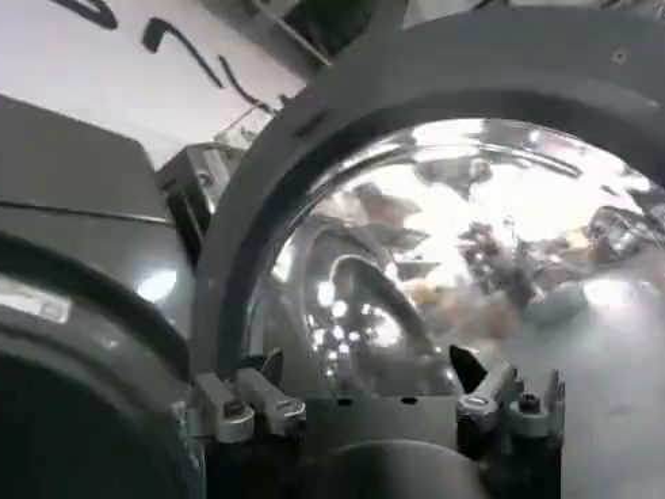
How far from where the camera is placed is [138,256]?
533mm

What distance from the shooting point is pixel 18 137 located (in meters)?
0.463

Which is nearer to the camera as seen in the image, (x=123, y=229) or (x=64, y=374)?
(x=64, y=374)

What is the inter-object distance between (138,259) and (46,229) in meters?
0.107

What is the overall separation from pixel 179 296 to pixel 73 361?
6.84 inches

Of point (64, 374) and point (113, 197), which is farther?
point (113, 197)

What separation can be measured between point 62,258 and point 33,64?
169.3cm

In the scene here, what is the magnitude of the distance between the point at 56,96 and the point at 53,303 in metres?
1.660

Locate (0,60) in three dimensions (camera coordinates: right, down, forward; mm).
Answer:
(-1150, -655, 1599)

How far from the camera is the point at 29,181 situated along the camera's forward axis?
0.450 m

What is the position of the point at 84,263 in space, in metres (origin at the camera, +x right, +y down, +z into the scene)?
(-0.232, 0.013, 0.426)

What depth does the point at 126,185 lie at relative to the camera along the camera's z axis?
57.1 cm

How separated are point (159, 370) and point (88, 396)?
72mm

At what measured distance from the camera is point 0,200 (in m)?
0.416

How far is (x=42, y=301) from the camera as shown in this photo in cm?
39.2

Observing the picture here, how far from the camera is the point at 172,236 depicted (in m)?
0.602

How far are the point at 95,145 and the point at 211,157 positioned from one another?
21.3cm

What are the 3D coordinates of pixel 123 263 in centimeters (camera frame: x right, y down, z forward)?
(-23.3, 1.6, 50.8)

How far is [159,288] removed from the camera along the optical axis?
0.536m

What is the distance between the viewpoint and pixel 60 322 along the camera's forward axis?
39.8 cm
